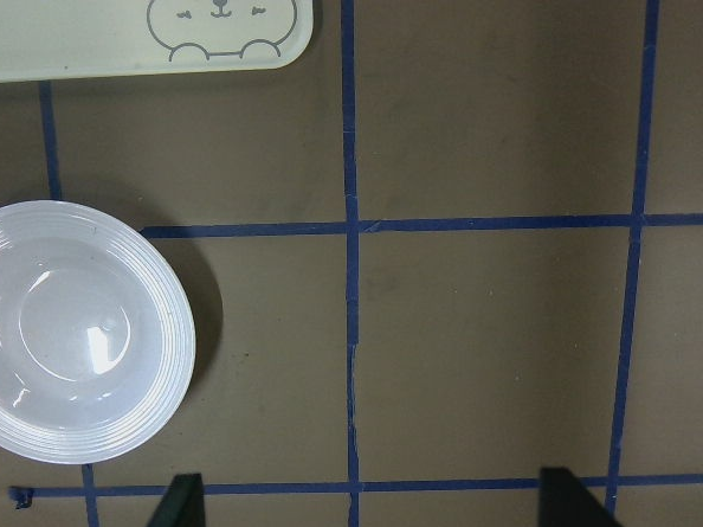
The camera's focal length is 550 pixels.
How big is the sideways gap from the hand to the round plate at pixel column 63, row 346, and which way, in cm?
left: 24.2 centimeters
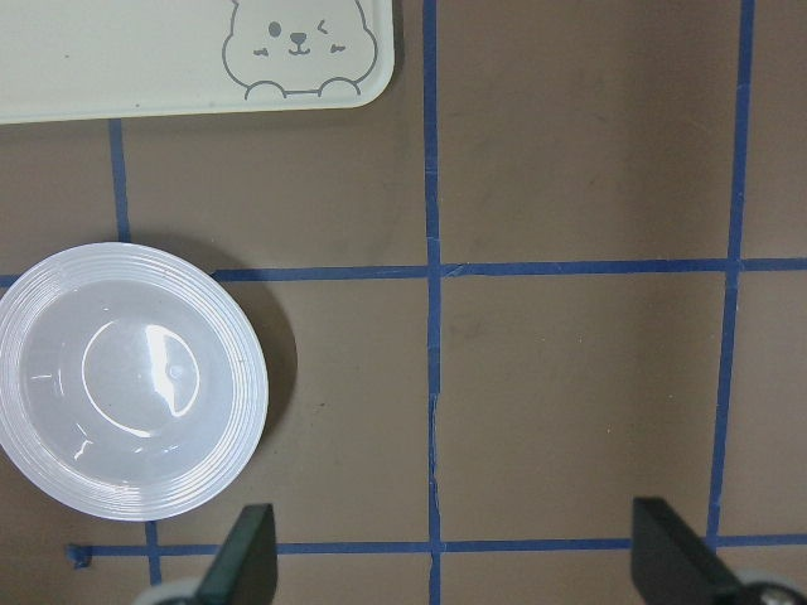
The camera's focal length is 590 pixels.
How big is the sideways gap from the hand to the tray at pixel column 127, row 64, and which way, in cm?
left: 22.4 centimeters
